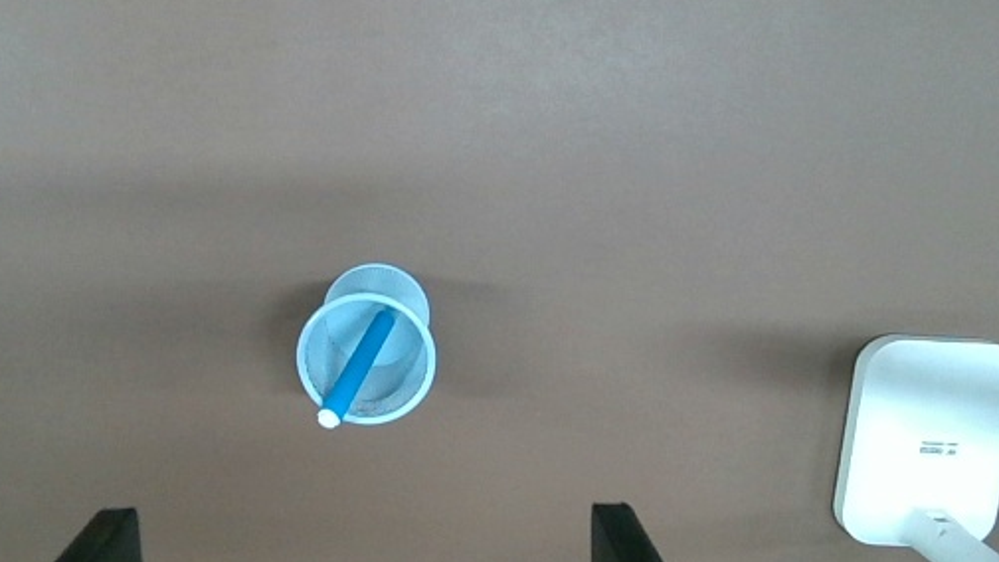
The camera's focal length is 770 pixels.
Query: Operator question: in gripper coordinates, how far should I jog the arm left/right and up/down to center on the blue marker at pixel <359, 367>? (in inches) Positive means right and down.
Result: (-1.0, 2.5)
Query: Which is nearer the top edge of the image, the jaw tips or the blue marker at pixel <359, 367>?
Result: the blue marker at pixel <359, 367>
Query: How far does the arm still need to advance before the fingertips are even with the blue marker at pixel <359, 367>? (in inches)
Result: 13.5
